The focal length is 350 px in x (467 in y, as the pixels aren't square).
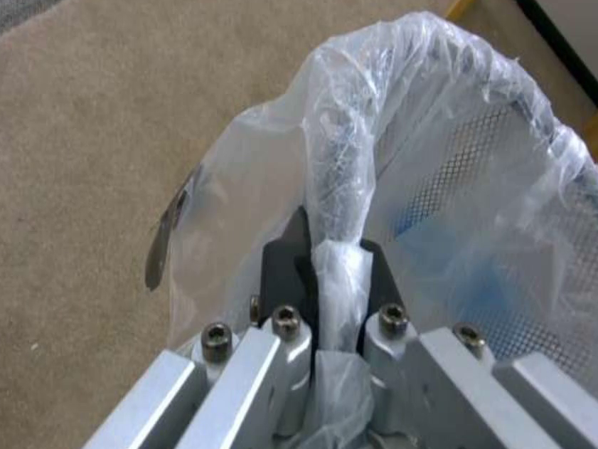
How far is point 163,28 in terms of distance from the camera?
55.2 centimetres

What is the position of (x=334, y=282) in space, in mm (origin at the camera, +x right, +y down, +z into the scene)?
(11, 14, 107)

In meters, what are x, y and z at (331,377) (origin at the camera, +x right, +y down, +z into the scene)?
(0.009, 0.032, 0.096)

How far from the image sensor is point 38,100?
423 mm

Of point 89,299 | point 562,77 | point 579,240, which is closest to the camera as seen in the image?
point 579,240

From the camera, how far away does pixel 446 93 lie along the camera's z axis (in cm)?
16.5

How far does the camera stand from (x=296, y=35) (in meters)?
0.704

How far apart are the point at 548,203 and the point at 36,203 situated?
0.481 m

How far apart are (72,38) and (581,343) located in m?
0.604

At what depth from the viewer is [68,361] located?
351 millimetres

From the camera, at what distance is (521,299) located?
20.7 centimetres

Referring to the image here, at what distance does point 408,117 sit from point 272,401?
4.94 inches

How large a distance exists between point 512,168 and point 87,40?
21.24 inches

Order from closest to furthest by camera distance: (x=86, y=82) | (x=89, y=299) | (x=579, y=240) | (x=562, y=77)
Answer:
(x=579, y=240) < (x=89, y=299) < (x=86, y=82) < (x=562, y=77)

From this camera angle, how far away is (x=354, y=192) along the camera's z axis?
0.379ft

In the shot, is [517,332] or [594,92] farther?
[594,92]

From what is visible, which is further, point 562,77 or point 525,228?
point 562,77

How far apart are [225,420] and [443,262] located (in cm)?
18.9

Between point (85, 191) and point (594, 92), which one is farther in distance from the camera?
point (594, 92)

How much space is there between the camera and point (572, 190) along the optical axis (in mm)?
183

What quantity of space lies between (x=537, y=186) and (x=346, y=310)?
14.6 cm

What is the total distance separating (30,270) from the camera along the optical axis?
36.1 cm

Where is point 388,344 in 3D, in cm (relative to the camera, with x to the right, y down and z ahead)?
(2.5, 2.5, 9.5)
